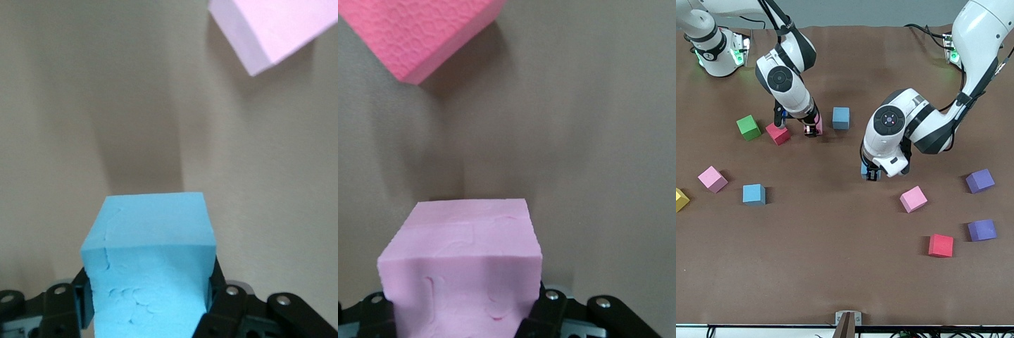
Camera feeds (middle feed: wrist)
[INFO] the spot at x=554, y=326 to the pink block near x=460, y=270 straight line (cm): 3.7
[INFO] proximity winner the spot at x=648, y=148 vs the pink block near x=460, y=270: pink block near x=460, y=270
[INFO] measured distance the red block near x=415, y=28 to the spot at x=380, y=119 (cm): 7.7
